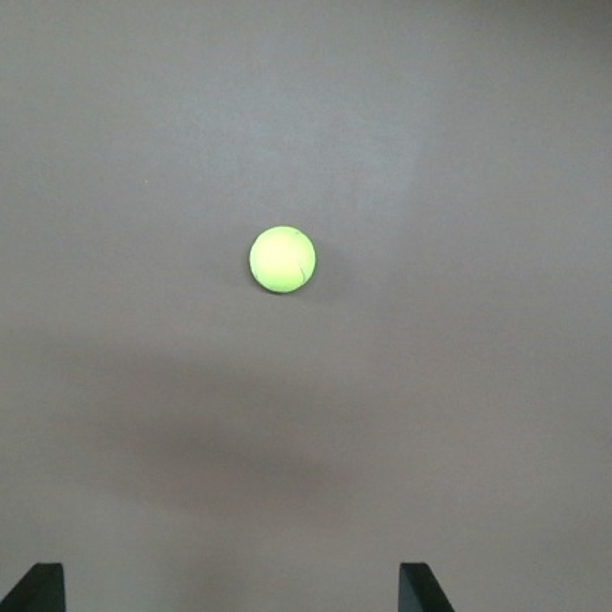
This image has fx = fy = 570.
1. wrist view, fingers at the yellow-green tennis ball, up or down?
up
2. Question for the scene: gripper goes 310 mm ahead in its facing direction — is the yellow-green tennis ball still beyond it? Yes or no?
yes
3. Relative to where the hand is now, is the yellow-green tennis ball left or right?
right
